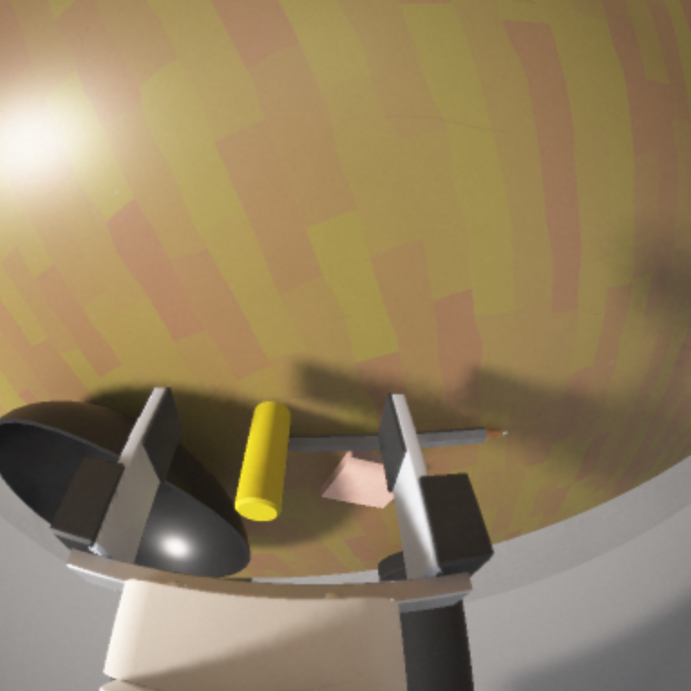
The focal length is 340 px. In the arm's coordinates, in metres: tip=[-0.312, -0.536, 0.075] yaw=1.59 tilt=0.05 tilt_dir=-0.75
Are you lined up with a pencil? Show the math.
Pencil: at (369, 440)
Spot straight below the gripper: (286, 353)
Offset right in the image ≈ 0.044 m
Offset up in the image ≈ -0.050 m
Image right, in the arm's axes = (cos(yaw), sin(yaw)) = (cos(1.59), sin(1.59)) = (-0.019, 1.000)
Image up, in the arm's axes = (-sin(yaw), cos(yaw)) = (-1.000, -0.019)
Move = offset right × image right + offset up × image up = 0.044 × (-0.019, 1.000) + (-0.050) × (-1.000, -0.019) = (0.049, 0.045) m
Goal = tip + move = (-0.312, -0.536) + (0.049, 0.045) = (-0.263, -0.491) m
Distance to move = √(0.049² + 0.045²) = 0.067 m
Lined up (within 0.02 m)? 0.067 ≥ 0.02, so no
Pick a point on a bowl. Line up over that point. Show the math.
Bowl: at (170, 518)
Spot straight below the gripper: (286, 353)
Offset right in the image ≈ -0.098 m
Offset up in the image ≈ -0.158 m
Image right, in the arm's axes = (cos(yaw), sin(yaw)) = (cos(1.59), sin(1.59)) = (-0.019, 1.000)
Image up, in the arm's axes = (-sin(yaw), cos(yaw)) = (-1.000, -0.019)
Move = offset right × image right + offset up × image up = -0.098 × (-0.019, 1.000) + (-0.158) × (-1.000, -0.019) = (0.160, -0.095) m
Goal = tip + move = (-0.312, -0.536) + (0.160, -0.095) = (-0.152, -0.631) m
Distance to move = √(0.160² + (-0.095)²) = 0.186 m
Lined up to begin with (within 0.02 m)? 0.186 ≥ 0.02, so no
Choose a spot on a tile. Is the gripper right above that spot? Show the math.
Tile: at (359, 480)
Spot straight below the gripper: (286, 353)
Offset right in the image ≈ 0.043 m
Offset up in the image ≈ -0.088 m
Image right, in the arm's axes = (cos(yaw), sin(yaw)) = (cos(1.59), sin(1.59)) = (-0.019, 1.000)
Image up, in the arm's axes = (-sin(yaw), cos(yaw)) = (-1.000, -0.019)
Move = offset right × image right + offset up × image up = 0.043 × (-0.019, 1.000) + (-0.088) × (-1.000, -0.019) = (0.087, 0.045) m
Goal = tip + move = (-0.312, -0.536) + (0.087, 0.045) = (-0.225, -0.491) m
Distance to move = √(0.087² + 0.045²) = 0.098 m
Lined up (within 0.02 m)? 0.098 ≥ 0.02, so no
